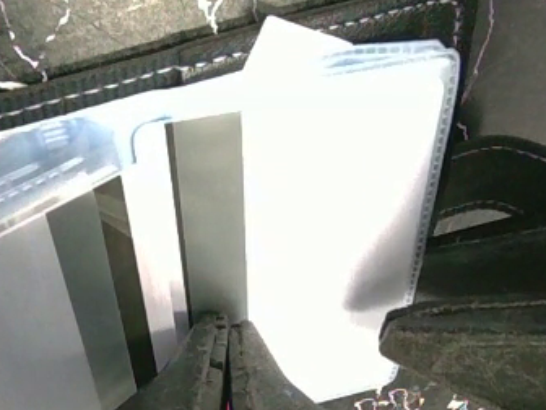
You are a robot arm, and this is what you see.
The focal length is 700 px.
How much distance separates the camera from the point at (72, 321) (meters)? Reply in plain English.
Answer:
Looks like 0.121 meters.
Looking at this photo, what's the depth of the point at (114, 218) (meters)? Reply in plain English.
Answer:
Approximately 0.118 meters.
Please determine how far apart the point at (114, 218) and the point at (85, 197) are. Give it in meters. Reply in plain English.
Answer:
Around 0.007 meters.
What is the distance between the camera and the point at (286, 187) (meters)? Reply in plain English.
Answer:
That's 0.129 meters.
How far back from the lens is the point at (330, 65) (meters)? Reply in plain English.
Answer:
Looks like 0.124 meters.
